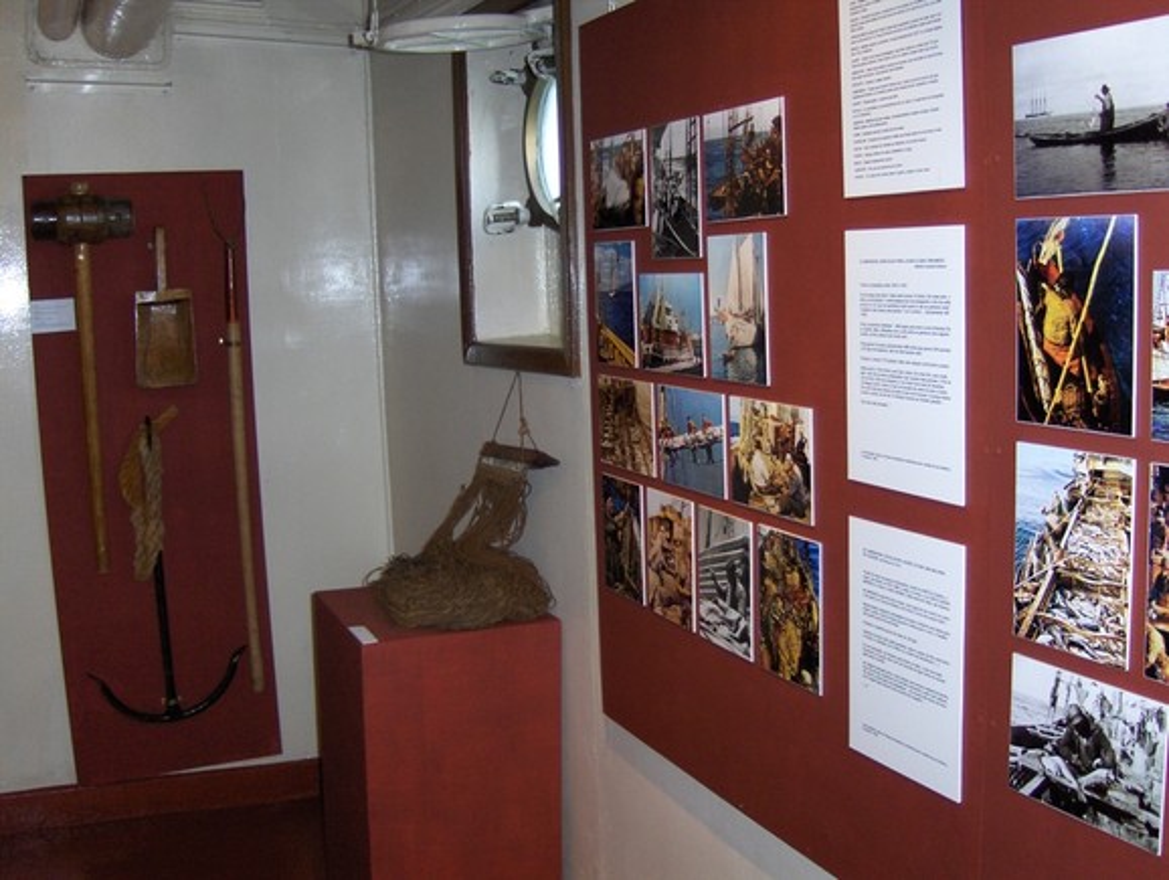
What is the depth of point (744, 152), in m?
1.630
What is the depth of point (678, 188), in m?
1.812
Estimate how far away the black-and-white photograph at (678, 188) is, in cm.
181.6
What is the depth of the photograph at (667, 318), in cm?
186.1
